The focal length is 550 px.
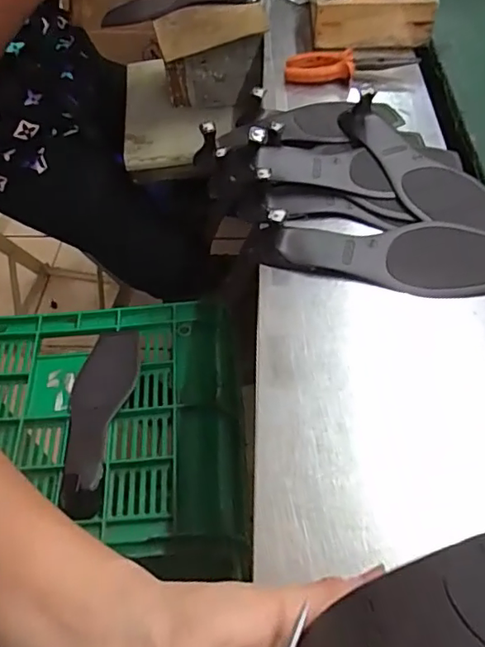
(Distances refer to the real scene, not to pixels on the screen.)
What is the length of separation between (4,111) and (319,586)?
2.570 ft

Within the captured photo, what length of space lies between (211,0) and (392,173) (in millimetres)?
435

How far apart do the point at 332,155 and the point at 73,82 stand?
50.6 cm

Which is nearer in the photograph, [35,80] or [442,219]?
[442,219]

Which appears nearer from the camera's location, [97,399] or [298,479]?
[298,479]

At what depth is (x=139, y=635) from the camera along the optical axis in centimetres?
24.7

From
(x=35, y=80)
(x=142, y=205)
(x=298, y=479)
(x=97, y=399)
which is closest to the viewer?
(x=298, y=479)

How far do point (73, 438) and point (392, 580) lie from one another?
18.42 inches

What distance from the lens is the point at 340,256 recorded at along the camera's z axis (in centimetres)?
48.8

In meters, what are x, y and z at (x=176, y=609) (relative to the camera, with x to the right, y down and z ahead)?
(-0.030, 0.124, 0.251)

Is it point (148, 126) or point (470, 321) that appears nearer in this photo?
point (470, 321)

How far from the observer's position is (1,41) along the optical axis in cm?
64.3

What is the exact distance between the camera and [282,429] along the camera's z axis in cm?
40.6

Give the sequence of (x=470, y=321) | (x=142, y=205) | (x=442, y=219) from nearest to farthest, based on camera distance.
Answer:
(x=470, y=321)
(x=442, y=219)
(x=142, y=205)

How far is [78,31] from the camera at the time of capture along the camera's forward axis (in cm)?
84.6

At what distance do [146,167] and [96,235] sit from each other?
23.3 cm

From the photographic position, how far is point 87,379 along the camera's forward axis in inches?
27.43

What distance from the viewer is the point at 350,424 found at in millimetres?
405

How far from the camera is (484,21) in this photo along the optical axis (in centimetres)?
86.5

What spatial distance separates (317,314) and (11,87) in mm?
616

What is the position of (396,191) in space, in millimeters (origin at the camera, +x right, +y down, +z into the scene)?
(147, -128, 524)

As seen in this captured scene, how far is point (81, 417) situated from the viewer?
0.658 m

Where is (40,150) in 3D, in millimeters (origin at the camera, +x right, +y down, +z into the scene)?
(-316, -271, 814)
